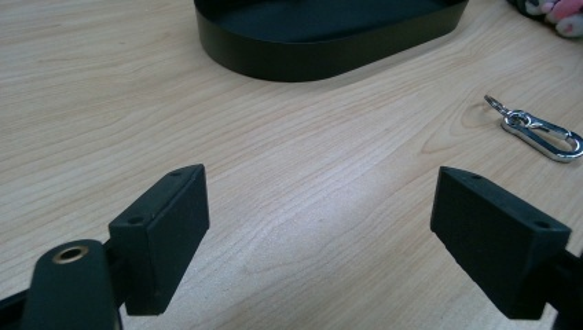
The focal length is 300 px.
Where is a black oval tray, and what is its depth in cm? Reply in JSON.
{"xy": [275, 50], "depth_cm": 20.5}
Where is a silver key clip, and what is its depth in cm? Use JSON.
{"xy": [521, 123], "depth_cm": 19.9}
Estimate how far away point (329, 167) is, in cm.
17.2
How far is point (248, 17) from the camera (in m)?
0.290
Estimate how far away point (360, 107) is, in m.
0.210
